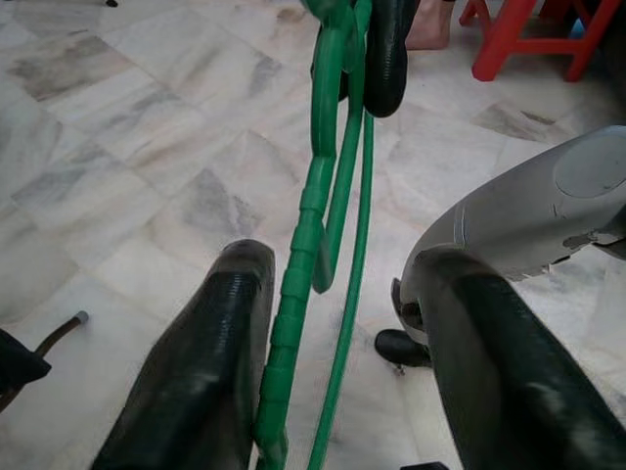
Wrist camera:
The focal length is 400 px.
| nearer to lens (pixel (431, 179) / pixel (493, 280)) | pixel (493, 280) |
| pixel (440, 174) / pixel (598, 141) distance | 34.7 inches |
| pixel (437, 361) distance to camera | 3.4 inches |
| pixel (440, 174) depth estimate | 44.3 inches |
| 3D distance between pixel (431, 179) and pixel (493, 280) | 42.8 inches |
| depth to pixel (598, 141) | 10.4 inches |
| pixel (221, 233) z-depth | 40.4 inches |
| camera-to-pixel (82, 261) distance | 39.4 inches |
